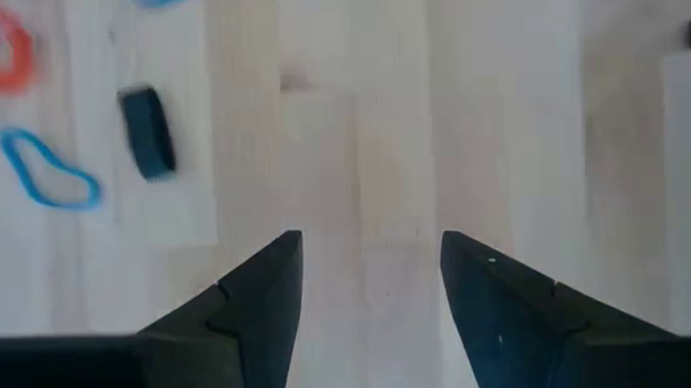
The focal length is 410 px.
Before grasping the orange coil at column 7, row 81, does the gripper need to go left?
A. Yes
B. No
A
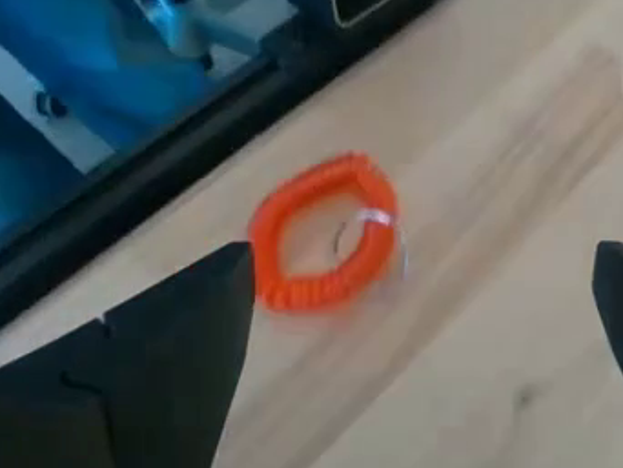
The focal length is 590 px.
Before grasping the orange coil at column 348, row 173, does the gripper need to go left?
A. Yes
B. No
A
